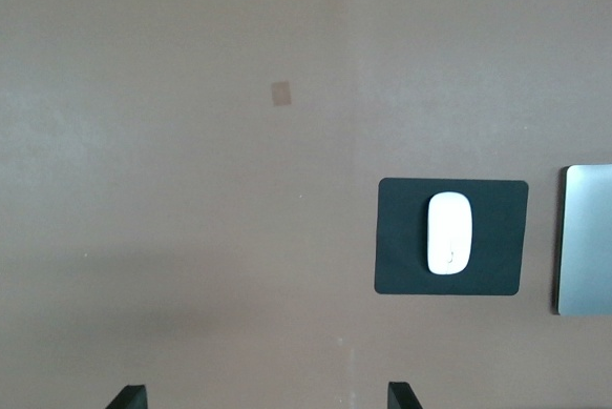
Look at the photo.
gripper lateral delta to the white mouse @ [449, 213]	21.6 centimeters right
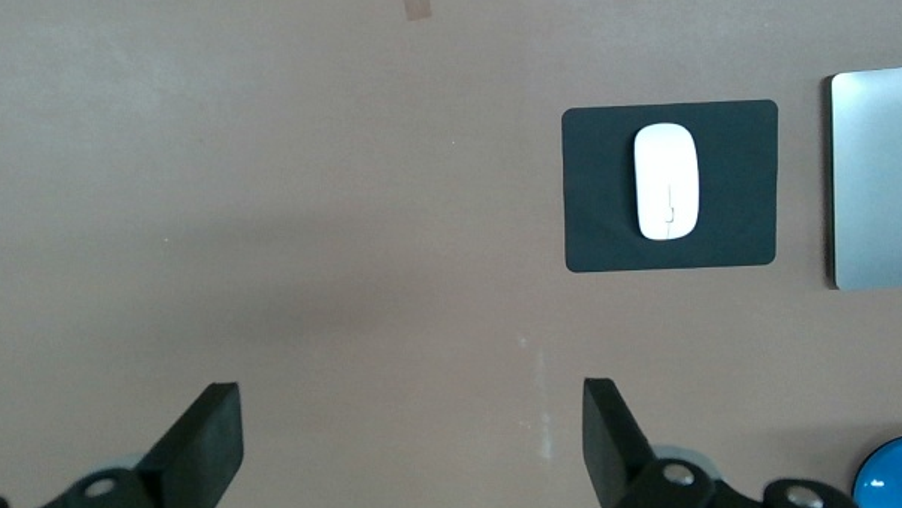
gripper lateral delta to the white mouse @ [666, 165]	21.3 centimeters right
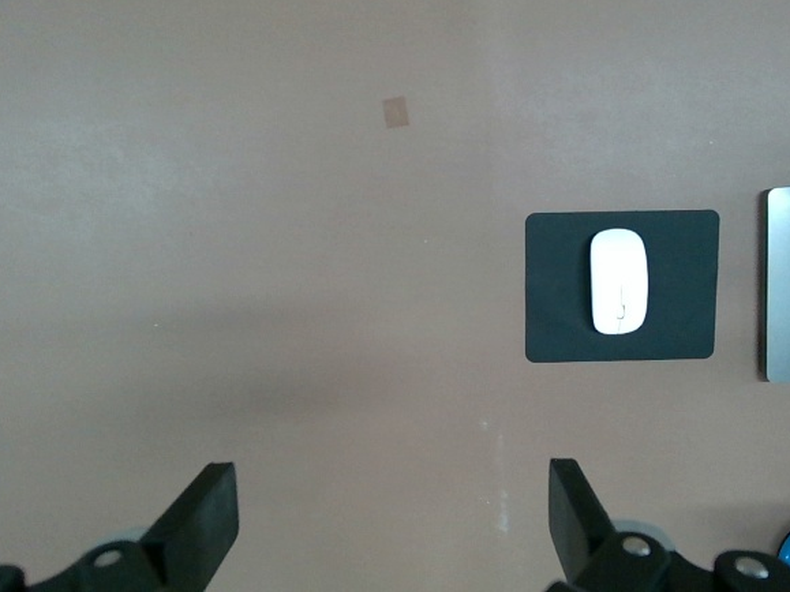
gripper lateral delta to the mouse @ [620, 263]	20.8 centimeters right
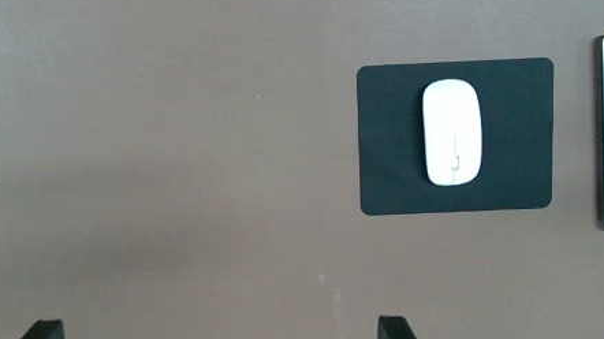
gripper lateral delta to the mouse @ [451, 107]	21.1 centimeters right
